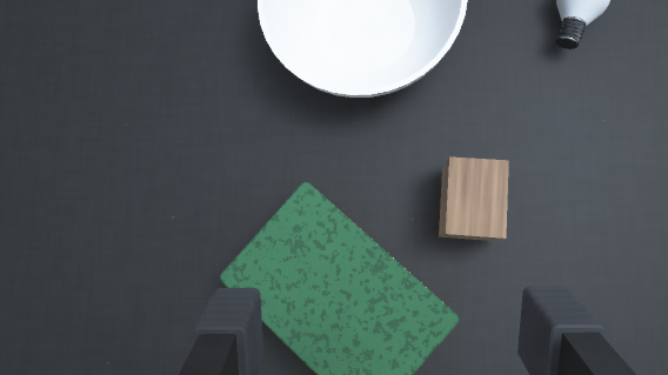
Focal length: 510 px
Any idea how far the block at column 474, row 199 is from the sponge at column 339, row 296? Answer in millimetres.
90 millimetres.

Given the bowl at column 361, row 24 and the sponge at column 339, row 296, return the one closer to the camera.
The sponge.

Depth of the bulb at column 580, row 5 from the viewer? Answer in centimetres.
29.2 centimetres.

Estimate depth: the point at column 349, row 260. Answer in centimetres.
28.1 centimetres.

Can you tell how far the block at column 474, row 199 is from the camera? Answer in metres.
0.269 metres.

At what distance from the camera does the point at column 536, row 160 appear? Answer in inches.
12.1 inches.

